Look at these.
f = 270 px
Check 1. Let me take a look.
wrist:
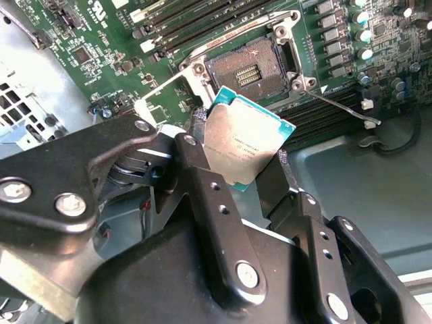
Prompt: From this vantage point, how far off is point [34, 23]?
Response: ~20.9 centimeters

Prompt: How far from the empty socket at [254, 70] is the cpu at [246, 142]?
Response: ~10.3 centimeters

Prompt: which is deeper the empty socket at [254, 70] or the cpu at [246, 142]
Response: The empty socket

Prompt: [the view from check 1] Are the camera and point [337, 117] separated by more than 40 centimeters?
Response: No

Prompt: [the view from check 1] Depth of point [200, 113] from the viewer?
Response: ~13.9 centimeters

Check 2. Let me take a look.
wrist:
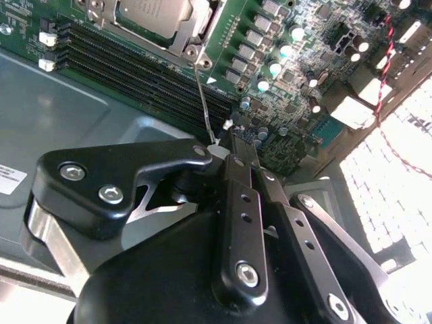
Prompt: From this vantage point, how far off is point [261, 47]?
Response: ~18.4 centimeters

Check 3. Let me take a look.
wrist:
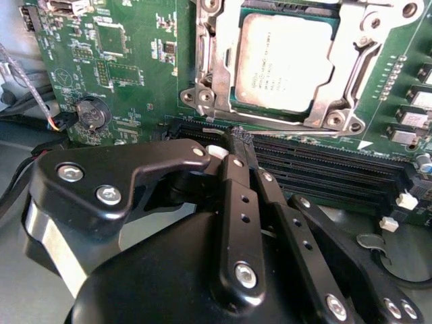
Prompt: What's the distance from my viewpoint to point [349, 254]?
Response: ~9.5 centimeters

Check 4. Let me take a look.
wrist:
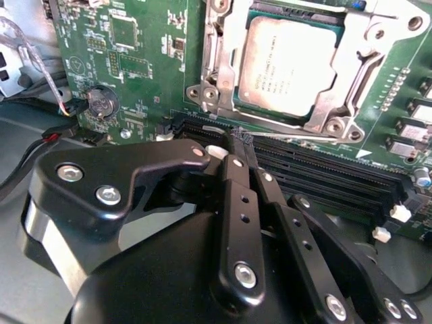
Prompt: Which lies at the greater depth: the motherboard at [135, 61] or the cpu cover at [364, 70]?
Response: The motherboard

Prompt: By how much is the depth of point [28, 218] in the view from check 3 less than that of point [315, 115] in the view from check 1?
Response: 16.9 centimeters

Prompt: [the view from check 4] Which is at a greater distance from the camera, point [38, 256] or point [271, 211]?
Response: Point [271, 211]

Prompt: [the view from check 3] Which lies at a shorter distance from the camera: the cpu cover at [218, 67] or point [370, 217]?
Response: The cpu cover at [218, 67]

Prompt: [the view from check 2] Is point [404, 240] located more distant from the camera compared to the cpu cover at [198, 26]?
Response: No

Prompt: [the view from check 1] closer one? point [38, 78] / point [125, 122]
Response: Point [125, 122]

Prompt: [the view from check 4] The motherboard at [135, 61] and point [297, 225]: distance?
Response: ~13.2 centimeters

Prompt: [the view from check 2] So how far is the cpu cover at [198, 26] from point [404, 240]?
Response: ~17.0 centimeters

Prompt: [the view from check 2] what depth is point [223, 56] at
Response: ~19.3 centimeters

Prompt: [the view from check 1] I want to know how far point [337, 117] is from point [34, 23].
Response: ~26.8 centimeters

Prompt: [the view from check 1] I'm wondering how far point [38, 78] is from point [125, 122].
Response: ~20.9 centimeters

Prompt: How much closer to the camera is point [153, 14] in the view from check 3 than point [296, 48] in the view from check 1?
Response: 7.4 centimeters

